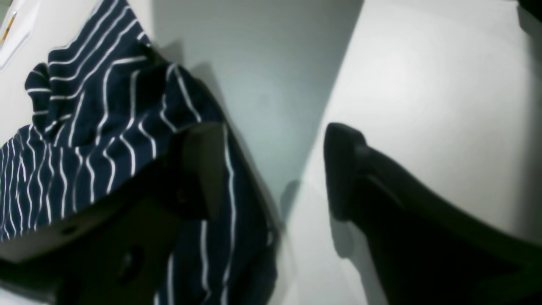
What distance is the surface at <425, 31> from the camera at?
roughly 0.134 metres

Roughly how far is the surface at <273, 38> from the surface at <47, 160> in the actual scene?
roughly 0.297 metres

What distance separates the surface at <354, 32> from the camera?
roughly 0.152 metres

Find the distance between the surface at <80, 109> and the camera.
roughly 0.223 metres

Depth of the surface at <194, 23> from the viewer?
roughly 0.217 metres

Estimate, in the real 3D scene, the distance from the surface at <80, 109> to the surface at <12, 166>.
roughly 0.205 metres

Relative to the camera, is the surface at <12, 166> nearer than the surface at <47, 160>?
no

How far from the camera would you say the surface at <273, 38> is?
roughly 0.177 metres

